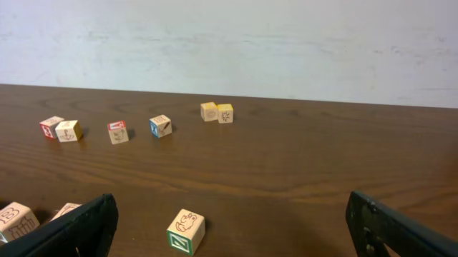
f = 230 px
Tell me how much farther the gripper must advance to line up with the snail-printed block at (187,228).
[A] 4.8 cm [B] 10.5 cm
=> B
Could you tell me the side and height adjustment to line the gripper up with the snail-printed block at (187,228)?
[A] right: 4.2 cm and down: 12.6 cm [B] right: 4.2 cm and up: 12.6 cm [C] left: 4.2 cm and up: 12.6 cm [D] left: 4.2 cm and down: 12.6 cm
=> D
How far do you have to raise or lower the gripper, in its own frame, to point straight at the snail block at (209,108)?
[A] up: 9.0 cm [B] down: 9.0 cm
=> B
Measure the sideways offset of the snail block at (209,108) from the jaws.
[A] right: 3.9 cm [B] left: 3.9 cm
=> B
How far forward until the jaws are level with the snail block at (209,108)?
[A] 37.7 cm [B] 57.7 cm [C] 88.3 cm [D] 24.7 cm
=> A
